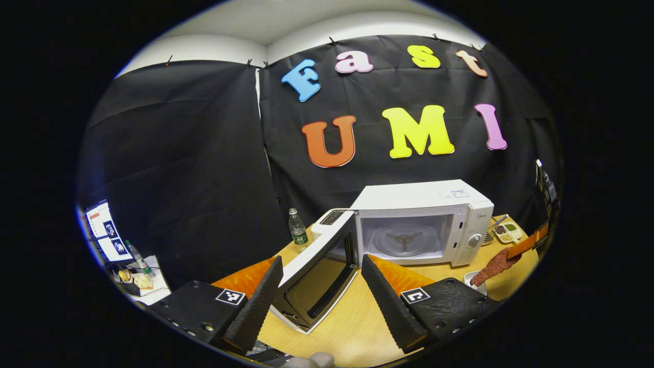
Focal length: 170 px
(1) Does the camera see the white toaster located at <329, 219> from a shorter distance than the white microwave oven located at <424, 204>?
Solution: No.
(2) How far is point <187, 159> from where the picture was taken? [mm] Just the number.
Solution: 619
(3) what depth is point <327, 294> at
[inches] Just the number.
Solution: 12.7
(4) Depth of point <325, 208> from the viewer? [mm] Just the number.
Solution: 927
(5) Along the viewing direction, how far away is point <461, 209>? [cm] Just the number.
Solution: 30.2
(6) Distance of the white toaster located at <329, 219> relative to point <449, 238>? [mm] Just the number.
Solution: 416
